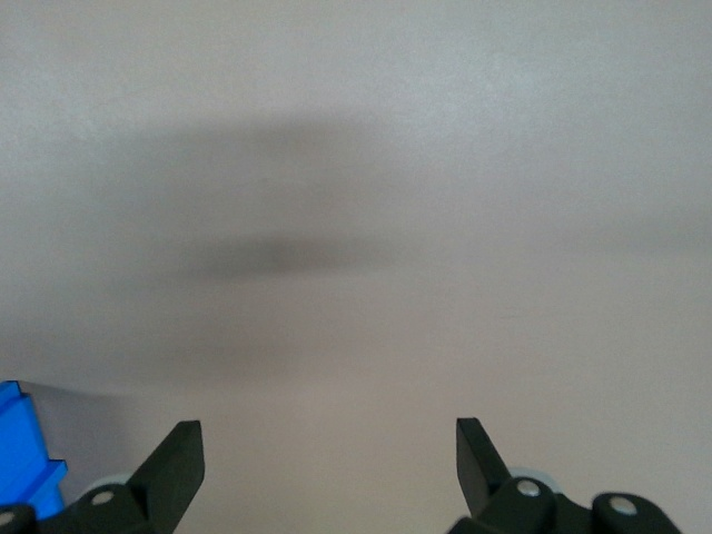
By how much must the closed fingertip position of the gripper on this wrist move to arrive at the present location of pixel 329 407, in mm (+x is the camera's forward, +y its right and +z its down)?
(334, -22, 101)

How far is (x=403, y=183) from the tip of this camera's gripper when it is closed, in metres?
0.290

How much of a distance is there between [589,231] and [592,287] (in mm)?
61

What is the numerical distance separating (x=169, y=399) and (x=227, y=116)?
327mm

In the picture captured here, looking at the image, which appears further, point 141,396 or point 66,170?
point 141,396

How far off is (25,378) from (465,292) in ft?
1.668

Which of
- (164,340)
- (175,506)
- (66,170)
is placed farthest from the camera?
(164,340)

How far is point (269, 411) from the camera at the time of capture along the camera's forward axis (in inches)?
19.73

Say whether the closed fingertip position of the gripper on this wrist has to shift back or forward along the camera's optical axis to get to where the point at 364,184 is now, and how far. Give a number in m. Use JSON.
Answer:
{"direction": "forward", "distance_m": 0.248}

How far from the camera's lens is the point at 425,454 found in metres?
0.519

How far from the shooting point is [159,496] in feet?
0.383

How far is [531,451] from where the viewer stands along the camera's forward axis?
20.27 inches

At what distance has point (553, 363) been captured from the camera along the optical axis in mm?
474

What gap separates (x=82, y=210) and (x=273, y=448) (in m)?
0.338

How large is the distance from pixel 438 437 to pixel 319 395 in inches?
5.97

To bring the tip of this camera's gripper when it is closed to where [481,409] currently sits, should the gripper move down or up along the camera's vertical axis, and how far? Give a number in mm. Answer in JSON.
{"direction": "down", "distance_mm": 103}

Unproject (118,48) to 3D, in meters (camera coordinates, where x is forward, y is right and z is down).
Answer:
(0.376, -0.211, -0.194)

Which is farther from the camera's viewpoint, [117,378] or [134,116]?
[117,378]

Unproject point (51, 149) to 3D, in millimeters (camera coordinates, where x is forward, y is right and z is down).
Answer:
(406, -292, -113)

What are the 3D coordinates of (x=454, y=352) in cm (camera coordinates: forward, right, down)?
(47.1, 10.5, 9.1)

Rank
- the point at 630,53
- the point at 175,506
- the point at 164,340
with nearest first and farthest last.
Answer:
the point at 175,506, the point at 630,53, the point at 164,340

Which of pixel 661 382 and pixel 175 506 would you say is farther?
pixel 661 382

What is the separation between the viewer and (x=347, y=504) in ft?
1.796

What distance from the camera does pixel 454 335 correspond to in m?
0.465

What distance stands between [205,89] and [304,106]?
0.296 feet

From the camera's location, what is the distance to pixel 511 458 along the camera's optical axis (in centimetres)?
51.9

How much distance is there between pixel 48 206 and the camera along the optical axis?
1.392ft
